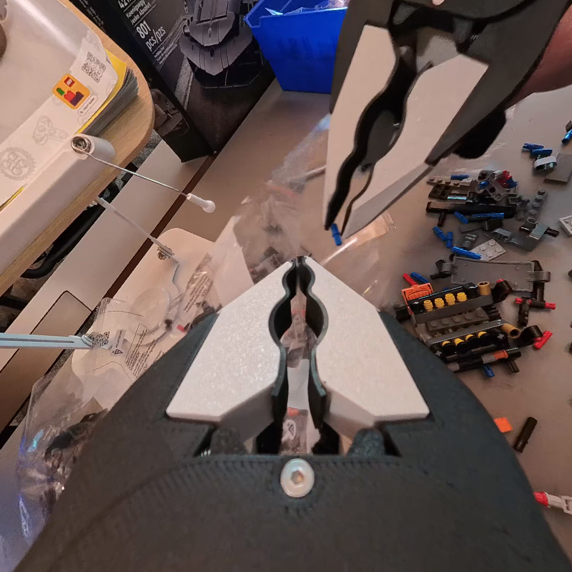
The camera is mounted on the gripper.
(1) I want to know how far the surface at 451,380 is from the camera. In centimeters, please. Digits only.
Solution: 7
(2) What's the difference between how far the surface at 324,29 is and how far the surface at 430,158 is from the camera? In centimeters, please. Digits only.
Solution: 19
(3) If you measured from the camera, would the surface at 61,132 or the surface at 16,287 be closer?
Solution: surface at 61,132
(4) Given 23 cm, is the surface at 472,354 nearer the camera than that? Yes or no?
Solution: Yes.
